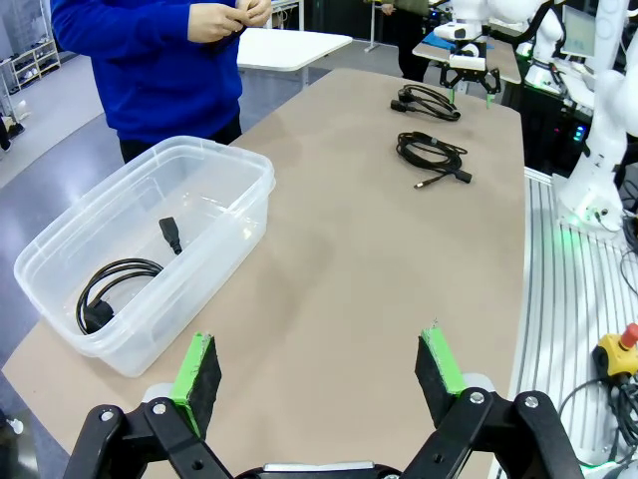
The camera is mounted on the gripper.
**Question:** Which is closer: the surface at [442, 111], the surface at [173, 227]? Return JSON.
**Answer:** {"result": "surface at [173, 227]"}

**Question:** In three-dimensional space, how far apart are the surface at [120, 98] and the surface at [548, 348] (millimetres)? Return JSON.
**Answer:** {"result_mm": 971}

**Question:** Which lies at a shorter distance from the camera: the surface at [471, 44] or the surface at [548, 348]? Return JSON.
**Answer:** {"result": "surface at [548, 348]"}

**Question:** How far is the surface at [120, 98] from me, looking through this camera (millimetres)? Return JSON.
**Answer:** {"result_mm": 628}

